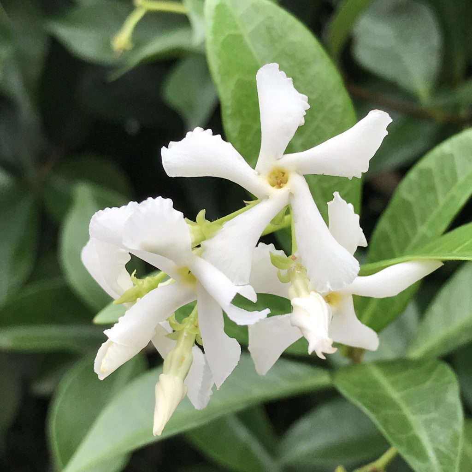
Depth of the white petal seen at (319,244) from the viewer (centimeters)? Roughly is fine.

9 centimeters.

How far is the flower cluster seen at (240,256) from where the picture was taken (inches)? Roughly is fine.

3 inches.

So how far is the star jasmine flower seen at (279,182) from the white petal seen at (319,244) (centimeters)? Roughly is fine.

1 centimeter.

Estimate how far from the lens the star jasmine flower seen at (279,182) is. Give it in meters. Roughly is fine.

0.09 meters.

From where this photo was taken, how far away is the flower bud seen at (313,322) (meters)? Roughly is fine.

0.08 meters.

